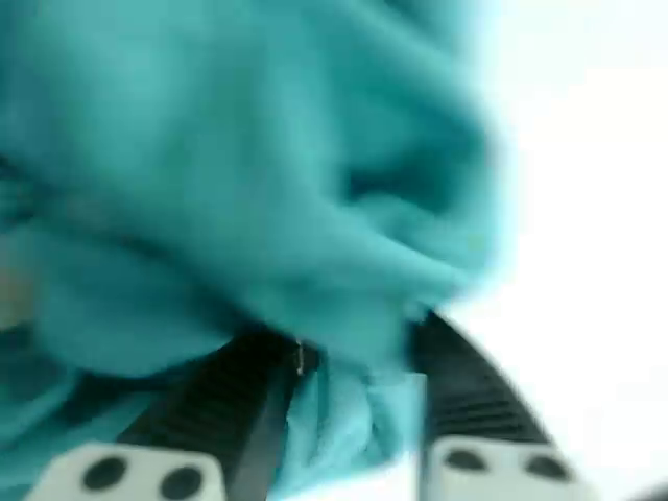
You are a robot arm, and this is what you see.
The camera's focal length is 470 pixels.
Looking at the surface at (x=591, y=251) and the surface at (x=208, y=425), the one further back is the surface at (x=591, y=251).
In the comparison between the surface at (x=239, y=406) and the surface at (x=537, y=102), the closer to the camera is the surface at (x=239, y=406).
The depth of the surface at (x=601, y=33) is 13 cm.
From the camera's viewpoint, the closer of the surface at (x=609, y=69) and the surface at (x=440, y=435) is the surface at (x=440, y=435).
